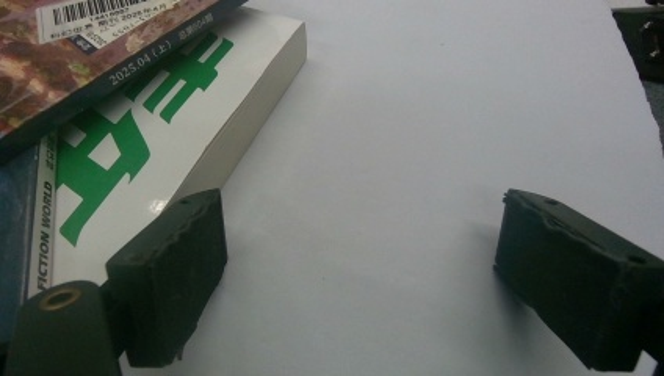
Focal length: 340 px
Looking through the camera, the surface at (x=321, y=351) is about 8.8 cm away.
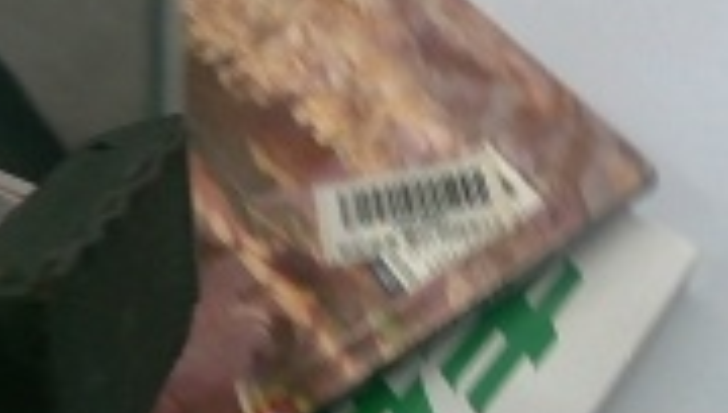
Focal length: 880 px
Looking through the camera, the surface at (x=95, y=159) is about 8.8 cm away.
